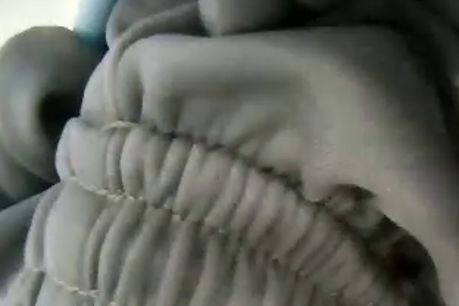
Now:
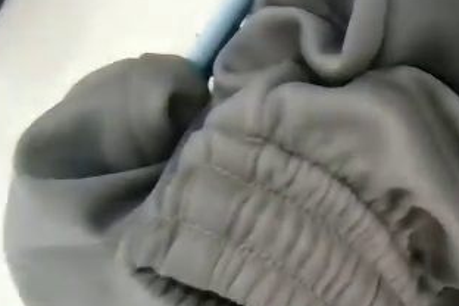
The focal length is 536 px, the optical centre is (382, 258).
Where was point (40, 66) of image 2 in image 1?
[38, 12]
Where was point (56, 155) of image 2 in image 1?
out of view
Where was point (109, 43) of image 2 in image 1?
out of view
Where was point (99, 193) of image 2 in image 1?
out of view
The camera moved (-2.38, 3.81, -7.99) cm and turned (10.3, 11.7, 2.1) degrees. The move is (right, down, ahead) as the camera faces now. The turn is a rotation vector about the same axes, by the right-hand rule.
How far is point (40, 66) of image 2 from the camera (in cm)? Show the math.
Match in image 1: (38, 12)
Lens distortion: too large to triangulate
Depth ~ 31.3 cm
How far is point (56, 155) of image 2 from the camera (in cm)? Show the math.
Match in image 1: out of view, so can't triangulate
Depth ~ 15.9 cm
